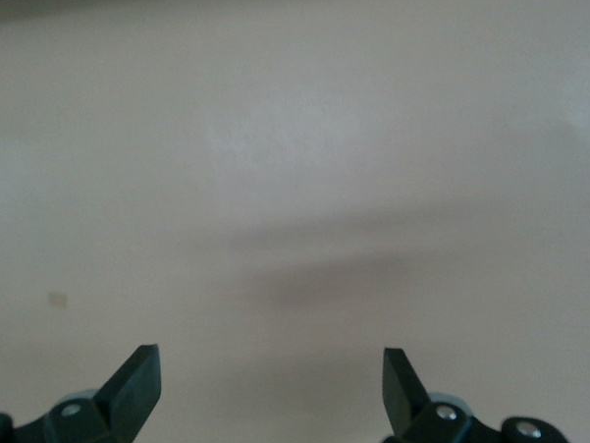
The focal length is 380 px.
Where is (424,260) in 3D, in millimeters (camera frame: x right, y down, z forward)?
(201, 61, 586)

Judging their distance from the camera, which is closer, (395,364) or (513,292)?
(395,364)

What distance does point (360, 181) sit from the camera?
1.880 feet

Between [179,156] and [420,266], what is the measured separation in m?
0.407

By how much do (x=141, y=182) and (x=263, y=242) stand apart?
8.16 inches

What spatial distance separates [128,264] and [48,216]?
14.4cm

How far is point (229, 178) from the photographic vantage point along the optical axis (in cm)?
57.7

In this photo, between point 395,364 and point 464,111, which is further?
point 464,111

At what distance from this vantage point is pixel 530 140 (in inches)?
22.03

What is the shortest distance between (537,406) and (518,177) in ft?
1.227

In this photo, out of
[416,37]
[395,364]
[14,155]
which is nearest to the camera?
[395,364]

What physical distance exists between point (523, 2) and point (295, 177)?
415mm

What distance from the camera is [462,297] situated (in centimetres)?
59.1

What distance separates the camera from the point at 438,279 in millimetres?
589

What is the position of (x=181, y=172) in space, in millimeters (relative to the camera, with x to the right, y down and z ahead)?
(-173, -75, 578)

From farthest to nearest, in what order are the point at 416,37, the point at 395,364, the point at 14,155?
1. the point at 14,155
2. the point at 416,37
3. the point at 395,364

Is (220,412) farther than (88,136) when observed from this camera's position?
Yes

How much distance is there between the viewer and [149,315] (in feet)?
1.991

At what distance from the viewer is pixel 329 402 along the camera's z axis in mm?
617

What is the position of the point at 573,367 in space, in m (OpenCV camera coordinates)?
(0.448, 0.235, 0.601)

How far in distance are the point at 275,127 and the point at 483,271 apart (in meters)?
0.390

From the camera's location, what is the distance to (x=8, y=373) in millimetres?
625

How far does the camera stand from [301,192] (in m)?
0.577
